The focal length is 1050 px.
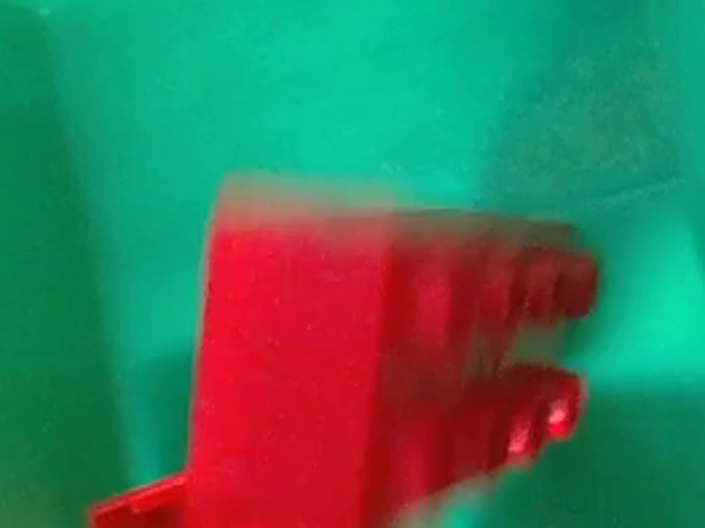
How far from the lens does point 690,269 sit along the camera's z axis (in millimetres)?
149

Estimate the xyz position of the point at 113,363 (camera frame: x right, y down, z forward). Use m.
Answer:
(-0.040, 0.017, 0.173)

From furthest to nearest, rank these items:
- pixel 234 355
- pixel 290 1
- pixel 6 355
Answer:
pixel 290 1, pixel 6 355, pixel 234 355

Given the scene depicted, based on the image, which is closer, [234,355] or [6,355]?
[234,355]

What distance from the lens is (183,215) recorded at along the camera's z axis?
0.174 metres

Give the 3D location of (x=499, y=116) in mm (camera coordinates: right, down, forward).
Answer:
(22, -22, 159)

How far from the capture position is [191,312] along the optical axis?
6.78 inches

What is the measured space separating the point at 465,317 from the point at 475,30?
56 millimetres

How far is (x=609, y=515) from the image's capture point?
15.1cm

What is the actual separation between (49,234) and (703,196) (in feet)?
0.323

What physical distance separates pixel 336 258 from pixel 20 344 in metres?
0.060

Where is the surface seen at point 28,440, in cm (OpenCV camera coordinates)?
(-4.6, 2.5, 14.7)

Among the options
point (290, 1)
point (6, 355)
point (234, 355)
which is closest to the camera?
point (234, 355)

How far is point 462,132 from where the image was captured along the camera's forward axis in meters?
0.161

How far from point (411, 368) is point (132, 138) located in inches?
3.10

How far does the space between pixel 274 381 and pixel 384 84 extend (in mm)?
63

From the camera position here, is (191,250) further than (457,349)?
Yes

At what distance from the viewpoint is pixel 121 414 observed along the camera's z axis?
17.2 centimetres

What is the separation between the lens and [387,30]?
165mm

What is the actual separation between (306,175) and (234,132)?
0.014 m

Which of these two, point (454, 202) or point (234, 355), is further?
point (454, 202)

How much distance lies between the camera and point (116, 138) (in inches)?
7.02

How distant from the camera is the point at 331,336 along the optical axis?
11.7 cm
